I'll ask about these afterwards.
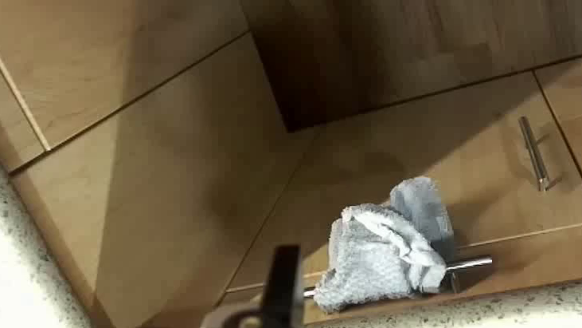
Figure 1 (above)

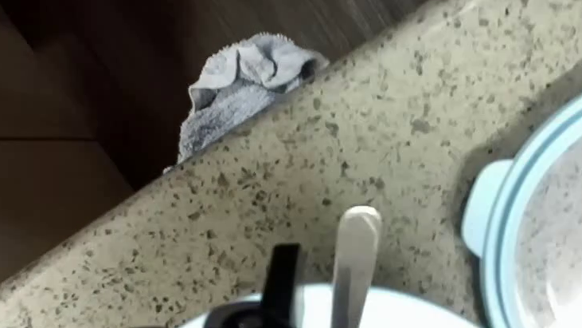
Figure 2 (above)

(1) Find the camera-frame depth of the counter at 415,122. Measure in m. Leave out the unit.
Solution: 0.270
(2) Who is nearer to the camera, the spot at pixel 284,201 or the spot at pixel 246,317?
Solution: spot at pixel 246,317
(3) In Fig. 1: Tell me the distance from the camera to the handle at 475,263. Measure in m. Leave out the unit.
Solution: 0.493
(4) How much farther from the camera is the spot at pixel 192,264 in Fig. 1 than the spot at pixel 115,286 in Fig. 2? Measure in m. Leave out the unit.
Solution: 0.496
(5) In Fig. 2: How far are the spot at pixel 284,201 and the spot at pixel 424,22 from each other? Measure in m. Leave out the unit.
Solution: 0.105
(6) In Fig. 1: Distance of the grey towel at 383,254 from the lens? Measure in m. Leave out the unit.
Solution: 0.521
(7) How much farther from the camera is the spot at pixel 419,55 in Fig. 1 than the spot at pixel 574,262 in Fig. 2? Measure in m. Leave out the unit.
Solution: 0.920
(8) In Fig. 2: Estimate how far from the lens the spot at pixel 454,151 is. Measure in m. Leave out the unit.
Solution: 0.269
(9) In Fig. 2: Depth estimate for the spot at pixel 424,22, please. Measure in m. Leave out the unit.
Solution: 0.269
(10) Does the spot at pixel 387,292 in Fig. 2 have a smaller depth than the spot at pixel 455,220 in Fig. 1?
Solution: Yes.
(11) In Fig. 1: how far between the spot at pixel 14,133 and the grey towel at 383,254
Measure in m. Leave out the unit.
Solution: 0.351
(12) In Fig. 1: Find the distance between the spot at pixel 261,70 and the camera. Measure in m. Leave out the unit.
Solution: 1.199
